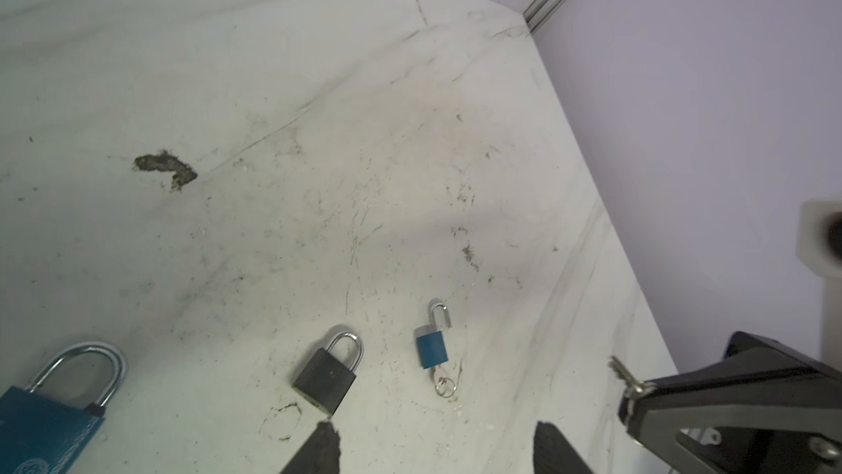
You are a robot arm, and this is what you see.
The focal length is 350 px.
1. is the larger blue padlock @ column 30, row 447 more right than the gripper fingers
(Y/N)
N
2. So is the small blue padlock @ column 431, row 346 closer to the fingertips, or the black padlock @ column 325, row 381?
the black padlock
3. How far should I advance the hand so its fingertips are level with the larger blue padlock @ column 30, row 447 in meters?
0.038 m
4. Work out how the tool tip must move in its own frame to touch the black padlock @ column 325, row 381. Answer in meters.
left by 0.075 m, down by 0.089 m, forward by 0.107 m
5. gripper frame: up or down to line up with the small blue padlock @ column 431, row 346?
down
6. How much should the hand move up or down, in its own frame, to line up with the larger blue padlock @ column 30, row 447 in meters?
down by 0.051 m
